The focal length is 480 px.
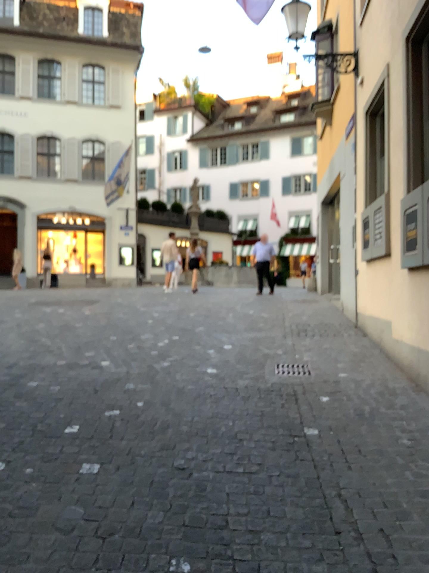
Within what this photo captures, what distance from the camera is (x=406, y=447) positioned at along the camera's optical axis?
314cm

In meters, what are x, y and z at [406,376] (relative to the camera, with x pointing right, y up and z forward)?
(1.88, -0.93, 4.68)

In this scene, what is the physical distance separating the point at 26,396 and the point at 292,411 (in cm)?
214

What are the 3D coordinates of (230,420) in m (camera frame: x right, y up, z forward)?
(0.12, -1.04, 3.56)

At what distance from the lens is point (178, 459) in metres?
2.92

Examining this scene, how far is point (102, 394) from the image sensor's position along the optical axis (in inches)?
157

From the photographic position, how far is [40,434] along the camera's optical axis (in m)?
3.19

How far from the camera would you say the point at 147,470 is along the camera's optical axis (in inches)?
109

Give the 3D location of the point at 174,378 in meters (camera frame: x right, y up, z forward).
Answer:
(-0.37, -0.91, 4.48)

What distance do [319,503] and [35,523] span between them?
1.40m

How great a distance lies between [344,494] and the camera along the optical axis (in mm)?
2586

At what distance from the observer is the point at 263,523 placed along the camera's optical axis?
7.59 feet

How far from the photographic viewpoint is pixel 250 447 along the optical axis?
10.2 ft

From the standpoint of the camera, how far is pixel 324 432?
3.42 m

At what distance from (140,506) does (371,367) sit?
327cm
